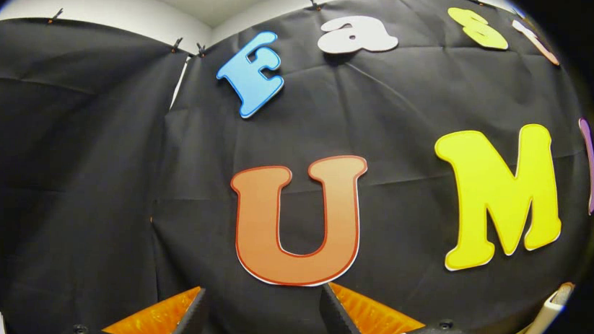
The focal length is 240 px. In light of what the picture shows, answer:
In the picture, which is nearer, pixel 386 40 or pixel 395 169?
pixel 395 169

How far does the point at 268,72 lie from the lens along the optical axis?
63.9 centimetres

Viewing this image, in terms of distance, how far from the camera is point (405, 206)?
1.259ft

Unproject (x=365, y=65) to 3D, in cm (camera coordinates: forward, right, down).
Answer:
(49.9, 17.5, -28.8)

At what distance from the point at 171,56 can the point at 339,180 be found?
90.2 cm

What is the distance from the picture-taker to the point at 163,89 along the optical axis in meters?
0.719

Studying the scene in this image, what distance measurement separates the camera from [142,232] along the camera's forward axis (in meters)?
0.516

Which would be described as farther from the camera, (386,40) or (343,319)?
(386,40)

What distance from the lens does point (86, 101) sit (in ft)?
1.528

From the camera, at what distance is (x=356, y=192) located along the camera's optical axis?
1.410 ft

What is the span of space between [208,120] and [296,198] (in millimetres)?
409

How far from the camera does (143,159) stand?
597mm

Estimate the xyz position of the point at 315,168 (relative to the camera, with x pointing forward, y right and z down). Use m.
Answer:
(0.480, 0.040, 0.003)

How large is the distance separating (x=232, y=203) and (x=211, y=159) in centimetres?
16.4

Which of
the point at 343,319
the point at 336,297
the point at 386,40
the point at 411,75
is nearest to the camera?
the point at 343,319

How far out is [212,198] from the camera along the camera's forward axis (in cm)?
53.3

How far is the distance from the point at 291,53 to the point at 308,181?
453 mm

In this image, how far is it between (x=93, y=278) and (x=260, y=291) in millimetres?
469

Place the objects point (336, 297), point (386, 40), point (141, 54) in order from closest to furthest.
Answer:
1. point (336, 297)
2. point (386, 40)
3. point (141, 54)

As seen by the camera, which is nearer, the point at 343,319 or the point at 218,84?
the point at 343,319

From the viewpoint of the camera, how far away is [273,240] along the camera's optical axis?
44.3 centimetres

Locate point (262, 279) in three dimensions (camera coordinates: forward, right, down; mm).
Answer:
(409, -66, 259)

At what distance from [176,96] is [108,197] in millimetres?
505
